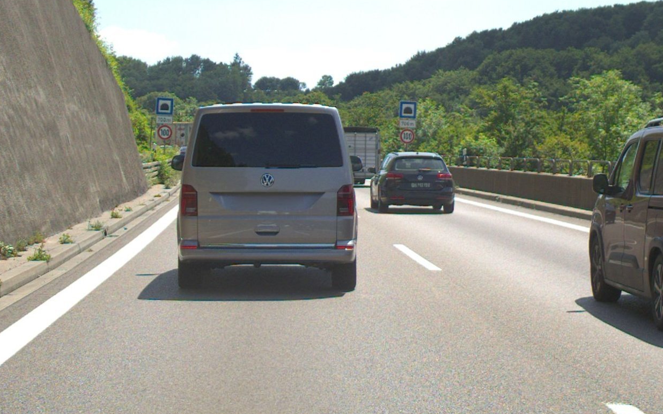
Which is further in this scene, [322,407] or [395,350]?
[395,350]

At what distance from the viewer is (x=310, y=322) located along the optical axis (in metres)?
16.1

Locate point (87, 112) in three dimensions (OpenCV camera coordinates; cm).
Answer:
(-489, -188, 3671)

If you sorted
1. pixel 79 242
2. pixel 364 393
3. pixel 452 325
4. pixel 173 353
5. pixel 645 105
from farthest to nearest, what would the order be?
pixel 645 105 → pixel 79 242 → pixel 452 325 → pixel 173 353 → pixel 364 393

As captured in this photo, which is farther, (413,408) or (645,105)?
(645,105)

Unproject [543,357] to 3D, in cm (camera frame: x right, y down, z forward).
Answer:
(158, 112, 1373)

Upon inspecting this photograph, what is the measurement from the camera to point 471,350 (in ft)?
46.1

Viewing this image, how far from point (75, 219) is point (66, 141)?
226 centimetres

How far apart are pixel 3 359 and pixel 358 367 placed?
8.26 ft

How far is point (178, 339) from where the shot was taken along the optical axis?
14.5 meters

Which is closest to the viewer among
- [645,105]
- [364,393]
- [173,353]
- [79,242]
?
[364,393]

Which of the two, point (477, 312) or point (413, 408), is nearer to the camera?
point (413, 408)

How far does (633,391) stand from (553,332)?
3767mm

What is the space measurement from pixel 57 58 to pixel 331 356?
21.1m

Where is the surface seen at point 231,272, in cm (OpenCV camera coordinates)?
(-100, 65, 1839)

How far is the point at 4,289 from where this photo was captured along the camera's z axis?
17669 millimetres

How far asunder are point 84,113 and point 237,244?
1863 centimetres

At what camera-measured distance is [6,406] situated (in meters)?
10.8

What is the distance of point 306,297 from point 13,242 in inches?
216

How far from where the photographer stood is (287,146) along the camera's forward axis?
17987 millimetres

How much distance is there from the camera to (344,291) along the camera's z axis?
63.5 ft

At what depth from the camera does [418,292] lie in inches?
773

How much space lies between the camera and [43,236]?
25474 mm
